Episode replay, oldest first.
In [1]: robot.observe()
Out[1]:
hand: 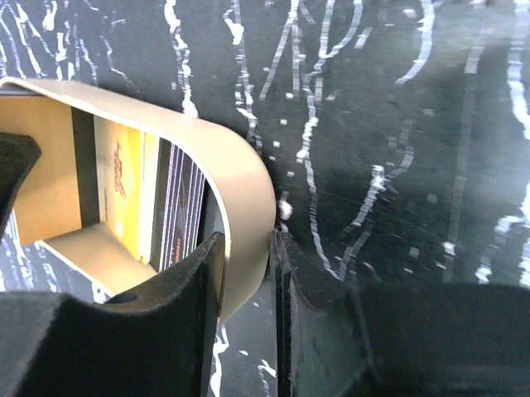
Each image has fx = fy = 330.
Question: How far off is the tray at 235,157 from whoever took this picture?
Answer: Approx. 0.136m.

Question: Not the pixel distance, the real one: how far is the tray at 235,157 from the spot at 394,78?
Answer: Approx. 0.067m.

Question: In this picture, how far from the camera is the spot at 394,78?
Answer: Approx. 0.114m.

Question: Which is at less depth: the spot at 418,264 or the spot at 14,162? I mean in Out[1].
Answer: The spot at 418,264.

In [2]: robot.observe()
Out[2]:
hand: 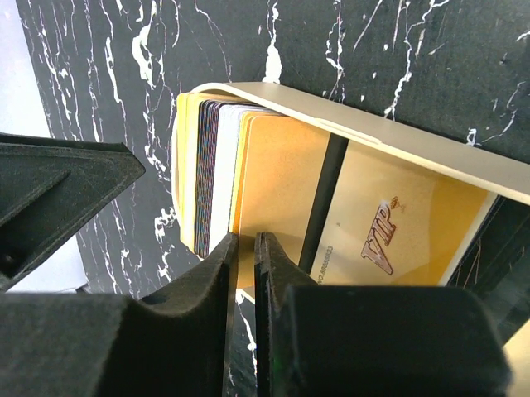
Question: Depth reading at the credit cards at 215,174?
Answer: Approx. 0.144m.

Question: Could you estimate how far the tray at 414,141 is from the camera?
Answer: Approx. 0.109m.

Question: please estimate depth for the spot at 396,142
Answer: Approx. 0.104m.

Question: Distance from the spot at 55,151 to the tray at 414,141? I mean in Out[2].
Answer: Approx. 0.154m.

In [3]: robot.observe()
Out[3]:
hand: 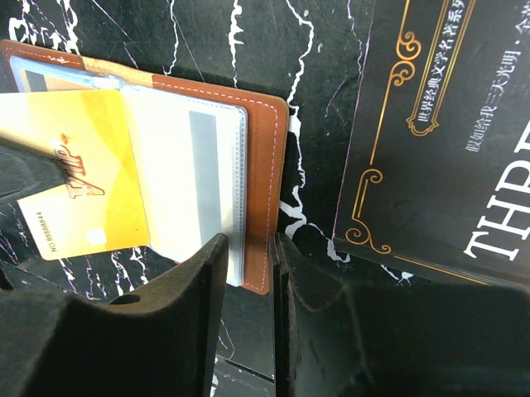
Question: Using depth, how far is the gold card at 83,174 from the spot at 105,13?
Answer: Approx. 0.069m.

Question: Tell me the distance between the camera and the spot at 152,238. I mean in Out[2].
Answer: Approx. 0.322m.

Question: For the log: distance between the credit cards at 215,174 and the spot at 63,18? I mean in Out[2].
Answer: Approx. 0.286m.

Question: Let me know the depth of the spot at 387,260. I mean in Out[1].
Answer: Approx. 0.133m.

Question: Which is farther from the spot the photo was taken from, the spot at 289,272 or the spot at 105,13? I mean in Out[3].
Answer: The spot at 105,13.

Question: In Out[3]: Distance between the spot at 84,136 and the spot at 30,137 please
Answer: Approx. 0.021m.

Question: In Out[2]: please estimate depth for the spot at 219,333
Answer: Approx. 0.081m.

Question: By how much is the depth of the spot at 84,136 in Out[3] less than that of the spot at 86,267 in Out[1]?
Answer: 0.057m.

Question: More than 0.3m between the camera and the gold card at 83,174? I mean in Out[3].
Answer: No.

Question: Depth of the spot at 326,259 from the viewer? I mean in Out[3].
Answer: Approx. 0.146m.

